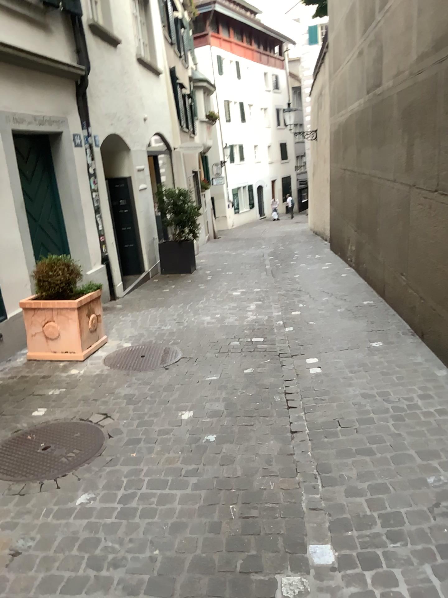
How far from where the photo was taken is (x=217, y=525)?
2191 mm

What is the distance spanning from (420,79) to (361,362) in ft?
7.33

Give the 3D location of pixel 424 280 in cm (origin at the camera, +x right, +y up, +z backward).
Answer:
(164, 14, -407)

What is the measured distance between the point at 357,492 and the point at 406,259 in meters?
2.74

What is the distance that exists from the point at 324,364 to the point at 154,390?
135 centimetres

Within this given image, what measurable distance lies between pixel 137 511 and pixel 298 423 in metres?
1.16

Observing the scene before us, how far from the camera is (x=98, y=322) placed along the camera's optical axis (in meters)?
4.94

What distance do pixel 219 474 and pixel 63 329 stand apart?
247 centimetres

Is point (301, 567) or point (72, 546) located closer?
point (301, 567)

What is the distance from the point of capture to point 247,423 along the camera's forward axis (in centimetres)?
312

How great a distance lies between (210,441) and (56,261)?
246 cm

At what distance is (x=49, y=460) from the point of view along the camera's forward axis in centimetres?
284

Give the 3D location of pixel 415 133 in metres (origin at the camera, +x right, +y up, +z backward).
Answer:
(1.55, 1.34, -4.05)

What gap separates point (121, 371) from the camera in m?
4.16

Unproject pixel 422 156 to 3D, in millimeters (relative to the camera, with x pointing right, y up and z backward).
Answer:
(1558, 1109, -3918)

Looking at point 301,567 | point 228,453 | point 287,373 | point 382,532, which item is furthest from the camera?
point 287,373

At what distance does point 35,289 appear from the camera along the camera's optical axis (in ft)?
15.0

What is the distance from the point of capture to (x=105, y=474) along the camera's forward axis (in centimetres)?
265

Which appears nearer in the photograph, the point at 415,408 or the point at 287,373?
the point at 415,408

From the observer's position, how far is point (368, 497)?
2.29 metres

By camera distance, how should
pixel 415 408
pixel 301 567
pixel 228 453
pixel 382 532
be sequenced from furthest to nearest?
pixel 415 408, pixel 228 453, pixel 382 532, pixel 301 567

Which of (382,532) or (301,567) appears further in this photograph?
(382,532)

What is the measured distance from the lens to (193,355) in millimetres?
4438
